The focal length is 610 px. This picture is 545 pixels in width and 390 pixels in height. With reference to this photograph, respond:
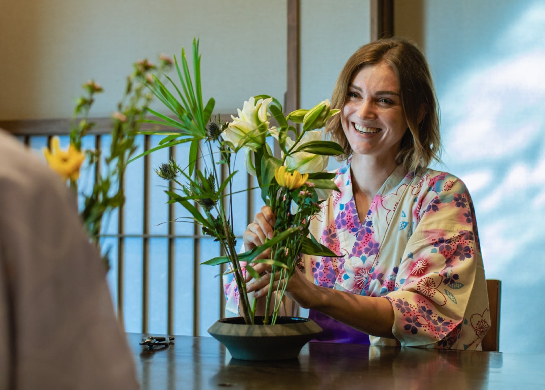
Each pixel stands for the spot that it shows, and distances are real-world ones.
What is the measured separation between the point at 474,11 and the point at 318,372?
248 centimetres

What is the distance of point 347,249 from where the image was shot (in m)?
1.83

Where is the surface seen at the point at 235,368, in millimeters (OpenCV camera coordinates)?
(-62, 288, 1012)

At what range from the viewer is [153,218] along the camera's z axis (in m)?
3.29

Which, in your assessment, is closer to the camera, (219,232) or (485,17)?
(219,232)

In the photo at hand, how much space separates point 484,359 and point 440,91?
6.84 feet

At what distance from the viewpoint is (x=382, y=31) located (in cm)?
296

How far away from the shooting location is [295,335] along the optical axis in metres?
1.04

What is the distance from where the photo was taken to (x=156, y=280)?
328 cm

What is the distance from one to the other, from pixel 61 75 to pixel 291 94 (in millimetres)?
1346

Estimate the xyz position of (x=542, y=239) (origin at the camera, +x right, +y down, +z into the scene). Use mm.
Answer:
(1254, 207, 2830)

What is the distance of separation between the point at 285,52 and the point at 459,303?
1921 mm

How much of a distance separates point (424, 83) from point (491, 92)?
1.26 m

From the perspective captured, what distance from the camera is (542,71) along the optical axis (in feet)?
9.45

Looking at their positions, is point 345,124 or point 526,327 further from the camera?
point 526,327

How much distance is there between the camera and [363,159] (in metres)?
1.93

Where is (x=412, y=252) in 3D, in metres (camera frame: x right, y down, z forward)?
(0.37, 0.15, 1.62)

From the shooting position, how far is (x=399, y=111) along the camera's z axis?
5.90 feet

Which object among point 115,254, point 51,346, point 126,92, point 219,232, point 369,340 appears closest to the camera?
point 51,346

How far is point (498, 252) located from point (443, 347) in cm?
154

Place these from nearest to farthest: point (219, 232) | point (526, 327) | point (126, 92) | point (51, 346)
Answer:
1. point (51, 346)
2. point (126, 92)
3. point (219, 232)
4. point (526, 327)

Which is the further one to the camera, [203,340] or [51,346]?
[203,340]

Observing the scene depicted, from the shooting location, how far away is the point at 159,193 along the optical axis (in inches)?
130
